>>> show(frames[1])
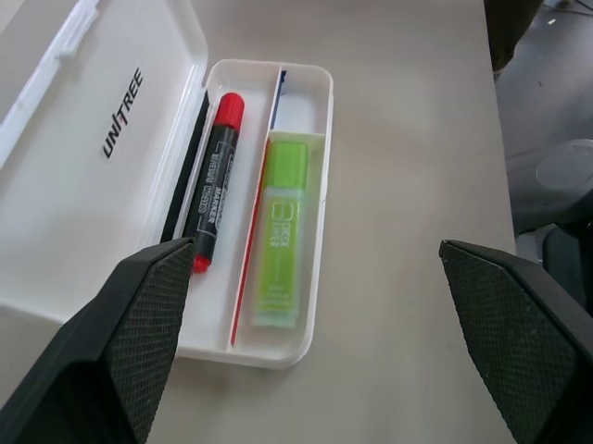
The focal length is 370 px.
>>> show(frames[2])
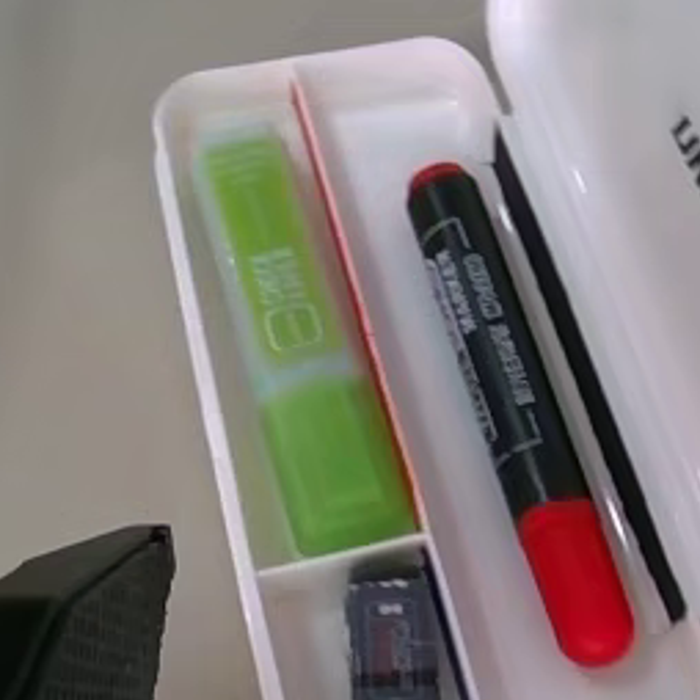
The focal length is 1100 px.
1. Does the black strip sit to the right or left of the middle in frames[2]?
right
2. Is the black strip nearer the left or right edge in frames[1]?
left
